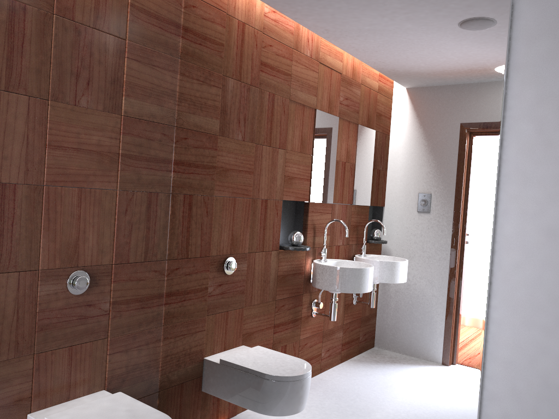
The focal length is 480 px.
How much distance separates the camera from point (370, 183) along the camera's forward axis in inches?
66.8

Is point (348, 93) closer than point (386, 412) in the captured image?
No

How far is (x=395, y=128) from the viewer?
165 cm

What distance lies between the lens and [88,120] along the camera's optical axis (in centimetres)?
193

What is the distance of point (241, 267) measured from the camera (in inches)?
80.1

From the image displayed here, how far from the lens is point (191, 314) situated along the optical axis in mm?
2201

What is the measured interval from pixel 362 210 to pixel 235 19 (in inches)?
40.4

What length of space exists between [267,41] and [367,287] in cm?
107

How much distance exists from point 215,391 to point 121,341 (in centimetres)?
47

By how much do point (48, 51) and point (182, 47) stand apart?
65 cm

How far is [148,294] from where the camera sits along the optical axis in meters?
2.23

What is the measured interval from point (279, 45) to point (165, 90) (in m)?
0.61

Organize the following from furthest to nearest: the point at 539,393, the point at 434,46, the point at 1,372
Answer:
the point at 1,372, the point at 434,46, the point at 539,393

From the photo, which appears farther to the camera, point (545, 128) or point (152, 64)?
point (152, 64)

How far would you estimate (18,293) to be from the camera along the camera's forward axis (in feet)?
5.78

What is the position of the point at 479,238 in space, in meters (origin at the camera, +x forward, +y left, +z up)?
(1.48, -0.61, -0.09)

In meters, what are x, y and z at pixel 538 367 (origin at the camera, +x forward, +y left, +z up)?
(1.40, -0.75, -0.46)

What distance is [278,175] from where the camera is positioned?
193 cm

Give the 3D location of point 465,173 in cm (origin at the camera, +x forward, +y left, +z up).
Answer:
(151, -58, 11)

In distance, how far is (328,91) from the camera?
1.80m

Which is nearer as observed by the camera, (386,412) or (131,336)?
(386,412)

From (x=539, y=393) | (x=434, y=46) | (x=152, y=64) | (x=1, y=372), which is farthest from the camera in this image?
(x=152, y=64)

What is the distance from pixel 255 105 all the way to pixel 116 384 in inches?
53.3
